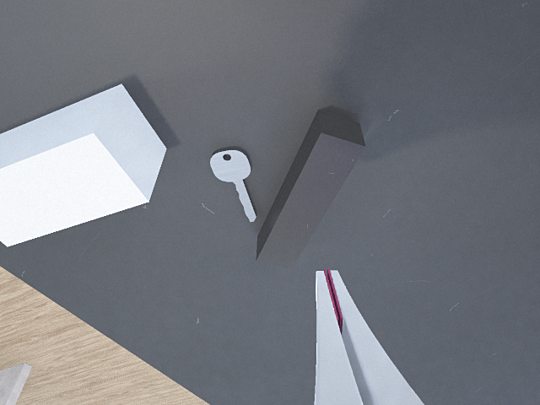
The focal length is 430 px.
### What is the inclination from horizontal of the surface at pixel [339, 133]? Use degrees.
89°

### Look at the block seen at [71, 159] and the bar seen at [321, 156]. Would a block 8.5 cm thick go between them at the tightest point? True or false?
false

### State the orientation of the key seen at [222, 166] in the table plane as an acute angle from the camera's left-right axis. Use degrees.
76°

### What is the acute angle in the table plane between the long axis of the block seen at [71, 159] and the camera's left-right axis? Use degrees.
22°

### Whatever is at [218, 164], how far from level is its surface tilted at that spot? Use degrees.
0°

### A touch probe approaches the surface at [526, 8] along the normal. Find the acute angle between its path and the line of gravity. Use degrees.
0°

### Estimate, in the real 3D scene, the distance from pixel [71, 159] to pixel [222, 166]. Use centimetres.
6.9 cm

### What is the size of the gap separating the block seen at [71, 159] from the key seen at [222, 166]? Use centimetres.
2.1 cm

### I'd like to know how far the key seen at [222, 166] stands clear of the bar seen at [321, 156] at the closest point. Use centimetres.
0.6 cm

